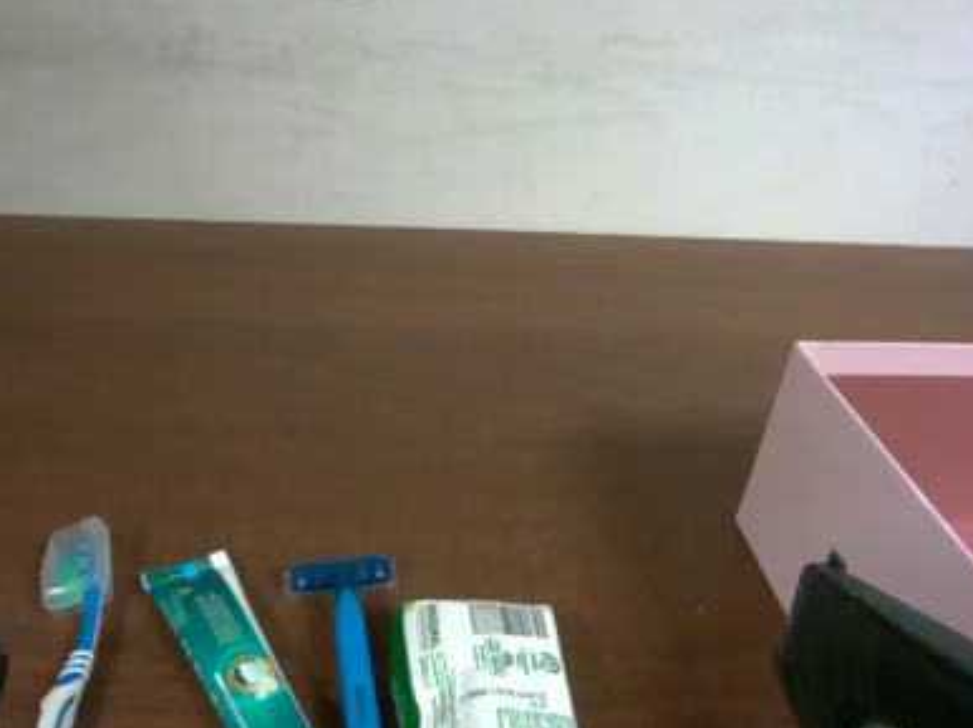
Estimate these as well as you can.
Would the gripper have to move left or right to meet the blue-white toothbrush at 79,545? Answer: left
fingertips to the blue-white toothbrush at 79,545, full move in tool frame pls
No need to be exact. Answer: left by 12 cm, down by 14 cm, forward by 17 cm
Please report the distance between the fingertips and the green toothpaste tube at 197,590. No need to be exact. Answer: approx. 23 cm
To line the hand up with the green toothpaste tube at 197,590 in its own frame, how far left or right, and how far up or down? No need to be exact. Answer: left by 7 cm, down by 15 cm
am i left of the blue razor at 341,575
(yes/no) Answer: no
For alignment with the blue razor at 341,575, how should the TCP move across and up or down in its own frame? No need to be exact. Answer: left by 2 cm, down by 15 cm
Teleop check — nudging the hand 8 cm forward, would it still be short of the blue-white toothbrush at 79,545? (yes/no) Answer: yes
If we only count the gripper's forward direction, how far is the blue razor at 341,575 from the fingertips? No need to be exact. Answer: approx. 17 cm
